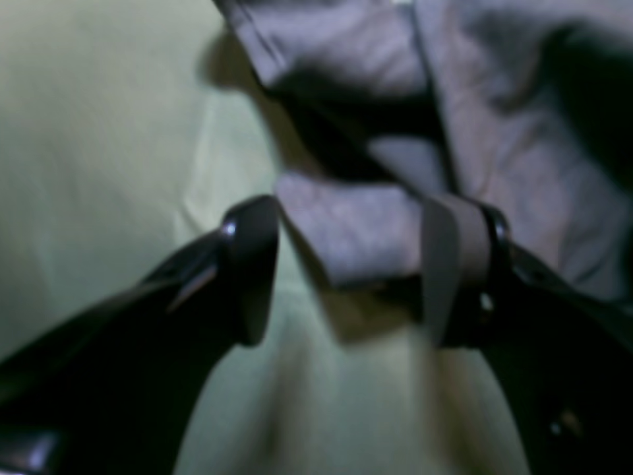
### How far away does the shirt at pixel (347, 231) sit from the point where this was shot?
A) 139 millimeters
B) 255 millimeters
A

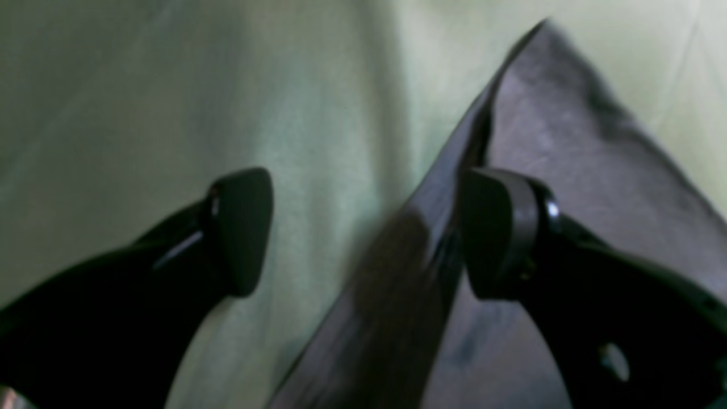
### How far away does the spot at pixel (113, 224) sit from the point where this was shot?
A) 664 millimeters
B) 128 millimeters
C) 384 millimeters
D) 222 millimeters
B

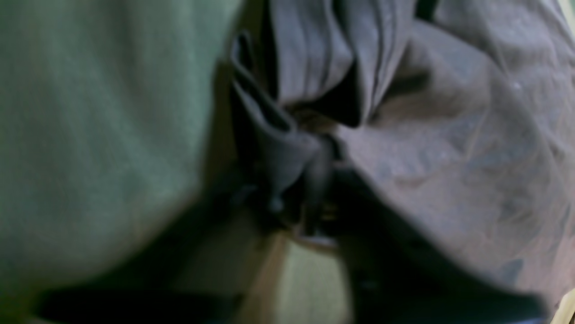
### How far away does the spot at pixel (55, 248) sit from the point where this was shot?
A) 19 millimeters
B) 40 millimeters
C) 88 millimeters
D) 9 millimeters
C

